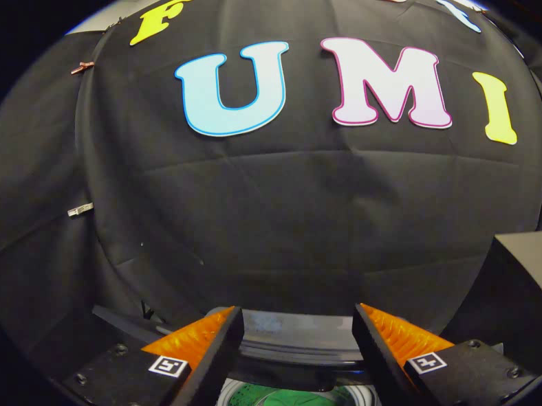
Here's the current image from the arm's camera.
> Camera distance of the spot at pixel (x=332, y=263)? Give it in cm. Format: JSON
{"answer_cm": 60.6}
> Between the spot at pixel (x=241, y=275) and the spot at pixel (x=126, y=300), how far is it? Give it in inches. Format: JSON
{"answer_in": 24.1}
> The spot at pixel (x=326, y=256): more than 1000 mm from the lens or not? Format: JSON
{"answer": false}
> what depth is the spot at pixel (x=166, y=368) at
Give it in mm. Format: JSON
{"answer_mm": 57}
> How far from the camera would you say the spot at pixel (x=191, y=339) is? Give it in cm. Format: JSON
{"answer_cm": 9.2}
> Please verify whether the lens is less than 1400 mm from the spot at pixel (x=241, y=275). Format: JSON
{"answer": true}
